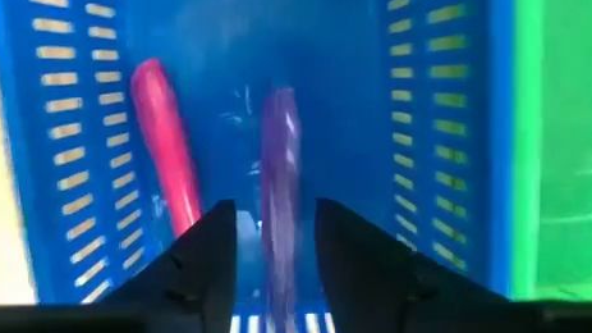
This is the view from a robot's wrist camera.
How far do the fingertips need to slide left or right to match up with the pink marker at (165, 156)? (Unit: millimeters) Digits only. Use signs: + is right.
-35
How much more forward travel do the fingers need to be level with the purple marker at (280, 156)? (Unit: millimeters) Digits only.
37
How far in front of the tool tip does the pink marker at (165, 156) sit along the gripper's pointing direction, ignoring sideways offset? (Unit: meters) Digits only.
0.037
